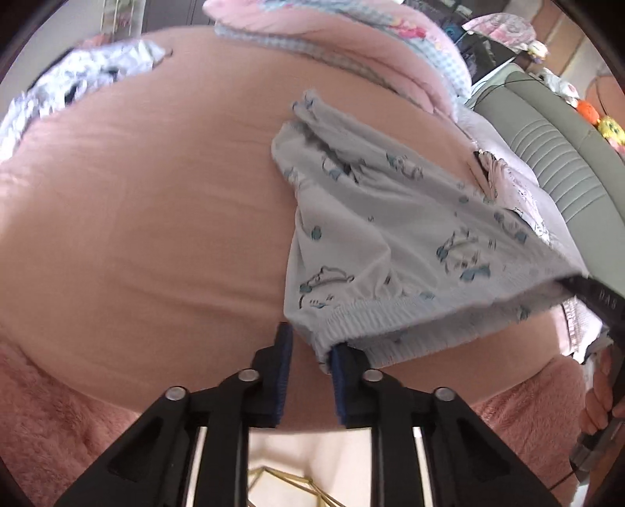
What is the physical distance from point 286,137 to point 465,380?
31.4 cm

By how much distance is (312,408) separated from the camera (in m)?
0.131

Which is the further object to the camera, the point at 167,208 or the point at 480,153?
the point at 480,153

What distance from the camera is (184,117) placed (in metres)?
0.226

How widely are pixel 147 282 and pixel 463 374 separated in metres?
0.270

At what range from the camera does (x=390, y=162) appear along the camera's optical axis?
23.6 centimetres

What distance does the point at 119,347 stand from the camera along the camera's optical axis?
0.107 m

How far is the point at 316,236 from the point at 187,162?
0.145 m

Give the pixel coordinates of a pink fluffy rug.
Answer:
(47,410)

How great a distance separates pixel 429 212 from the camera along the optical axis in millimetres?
226

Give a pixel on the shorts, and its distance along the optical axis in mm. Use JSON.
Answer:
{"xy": [391, 218], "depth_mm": 211}

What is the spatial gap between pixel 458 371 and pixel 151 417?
0.228 m

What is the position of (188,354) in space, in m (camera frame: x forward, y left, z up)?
(0.122, 0.071, -0.053)

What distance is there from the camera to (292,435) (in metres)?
0.123

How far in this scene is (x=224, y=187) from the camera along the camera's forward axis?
190 millimetres

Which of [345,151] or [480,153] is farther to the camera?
[480,153]

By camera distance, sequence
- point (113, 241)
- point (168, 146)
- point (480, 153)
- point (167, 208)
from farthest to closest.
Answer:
1. point (480, 153)
2. point (168, 146)
3. point (167, 208)
4. point (113, 241)

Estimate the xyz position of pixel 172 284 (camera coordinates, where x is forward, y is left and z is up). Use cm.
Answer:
(13.8, 8.9, -1.3)

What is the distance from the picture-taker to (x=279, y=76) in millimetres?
376
